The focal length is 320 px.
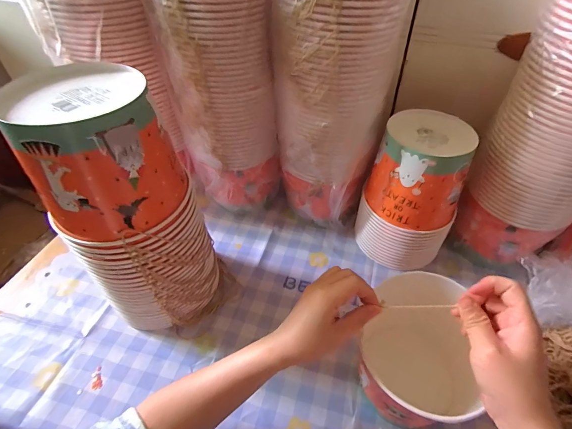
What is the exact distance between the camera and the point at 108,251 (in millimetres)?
371

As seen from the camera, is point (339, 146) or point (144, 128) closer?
point (144, 128)

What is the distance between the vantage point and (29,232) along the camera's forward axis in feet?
3.09

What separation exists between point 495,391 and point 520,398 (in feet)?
0.05

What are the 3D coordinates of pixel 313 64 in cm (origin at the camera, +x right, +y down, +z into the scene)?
(3.5, -18.7, 39.2)

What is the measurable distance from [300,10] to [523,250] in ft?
1.63

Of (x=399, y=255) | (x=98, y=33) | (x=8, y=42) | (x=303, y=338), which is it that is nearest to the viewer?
(x=303, y=338)

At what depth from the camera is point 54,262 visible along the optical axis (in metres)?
0.60

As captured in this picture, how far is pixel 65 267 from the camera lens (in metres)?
0.59

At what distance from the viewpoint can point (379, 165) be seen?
0.49m

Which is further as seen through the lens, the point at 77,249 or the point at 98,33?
the point at 98,33

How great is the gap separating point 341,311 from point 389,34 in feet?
1.10

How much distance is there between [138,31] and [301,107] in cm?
24.9

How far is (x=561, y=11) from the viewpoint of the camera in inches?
12.86

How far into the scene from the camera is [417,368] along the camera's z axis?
449 mm

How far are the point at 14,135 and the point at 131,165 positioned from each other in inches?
3.52

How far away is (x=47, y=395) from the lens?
444 millimetres

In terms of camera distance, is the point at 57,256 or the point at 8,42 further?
the point at 8,42

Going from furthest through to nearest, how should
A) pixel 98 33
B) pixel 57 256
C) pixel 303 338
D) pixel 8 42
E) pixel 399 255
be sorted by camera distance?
pixel 8 42, pixel 57 256, pixel 399 255, pixel 98 33, pixel 303 338

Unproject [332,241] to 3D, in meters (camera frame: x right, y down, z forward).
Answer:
(0.093, 0.053, 0.623)

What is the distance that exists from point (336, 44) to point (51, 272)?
59.2 centimetres

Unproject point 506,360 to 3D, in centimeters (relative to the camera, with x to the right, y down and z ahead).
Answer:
(16.8, 11.1, 23.1)

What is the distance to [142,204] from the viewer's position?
1.149 ft
